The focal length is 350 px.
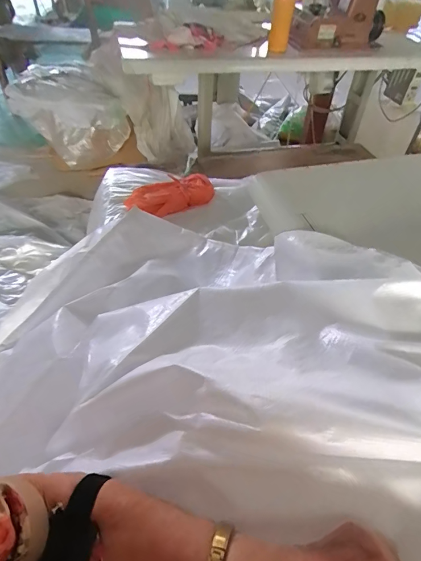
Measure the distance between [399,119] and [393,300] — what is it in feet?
5.017

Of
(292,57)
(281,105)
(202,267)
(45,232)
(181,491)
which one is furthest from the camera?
(281,105)

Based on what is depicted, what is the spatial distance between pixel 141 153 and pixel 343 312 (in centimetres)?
169.0

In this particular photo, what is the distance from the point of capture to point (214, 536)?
26.3 centimetres

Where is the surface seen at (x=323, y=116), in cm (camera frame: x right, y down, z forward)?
(60.0, -87.0, 186.3)

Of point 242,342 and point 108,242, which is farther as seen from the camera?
point 108,242

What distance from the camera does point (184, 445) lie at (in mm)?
306

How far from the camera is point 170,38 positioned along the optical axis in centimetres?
105.4

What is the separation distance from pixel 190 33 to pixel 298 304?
104.9 centimetres

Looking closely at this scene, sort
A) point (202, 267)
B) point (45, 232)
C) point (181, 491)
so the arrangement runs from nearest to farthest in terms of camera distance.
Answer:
point (181, 491) < point (202, 267) < point (45, 232)

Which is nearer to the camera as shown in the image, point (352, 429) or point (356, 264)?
point (352, 429)

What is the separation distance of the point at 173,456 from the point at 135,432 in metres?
0.061

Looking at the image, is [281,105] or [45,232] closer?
[45,232]

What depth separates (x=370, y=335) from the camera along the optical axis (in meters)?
0.361

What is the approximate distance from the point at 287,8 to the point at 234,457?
1.277 metres

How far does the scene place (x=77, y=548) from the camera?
0.894 ft

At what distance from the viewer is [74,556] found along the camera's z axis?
27.1 cm

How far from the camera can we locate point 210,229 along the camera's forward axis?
92.1 cm

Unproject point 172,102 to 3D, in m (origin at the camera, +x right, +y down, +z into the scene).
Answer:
(-0.184, -0.851, 1.677)

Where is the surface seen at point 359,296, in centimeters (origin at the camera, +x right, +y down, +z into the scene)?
(16.4, 1.8, 38.5)

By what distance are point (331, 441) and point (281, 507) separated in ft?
0.241

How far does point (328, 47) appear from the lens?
4.027ft

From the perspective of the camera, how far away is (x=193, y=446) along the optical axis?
30.4cm
